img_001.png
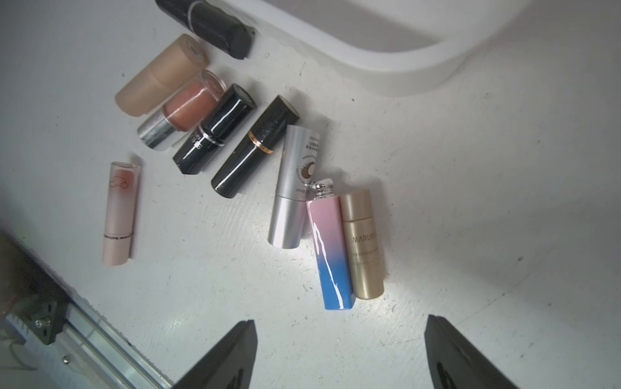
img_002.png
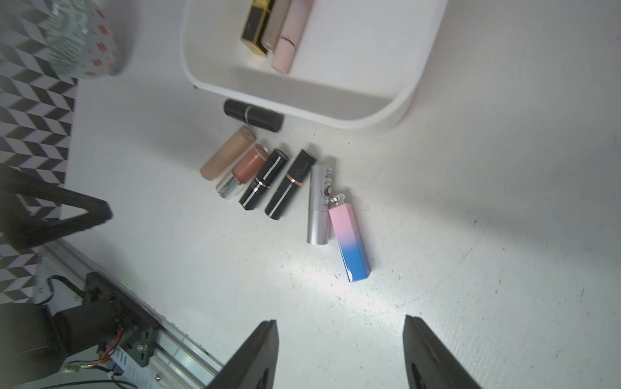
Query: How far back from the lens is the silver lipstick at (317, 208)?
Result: 22.1cm
